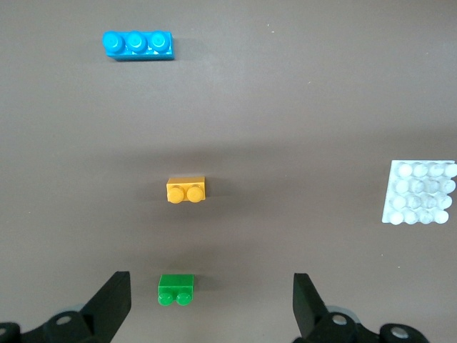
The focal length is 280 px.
- If objects were handed over in order from the top of the image to the bottom, which of the yellow block at pixel (181,189) or the green two-stud brick at pixel (175,287) would be handed over first?
(A) the green two-stud brick (B) the yellow block
- B
- If this image were rotated 180 degrees, which side of the green two-stud brick at pixel (175,287) would the gripper be on, left or right?
(A) right (B) left
- B
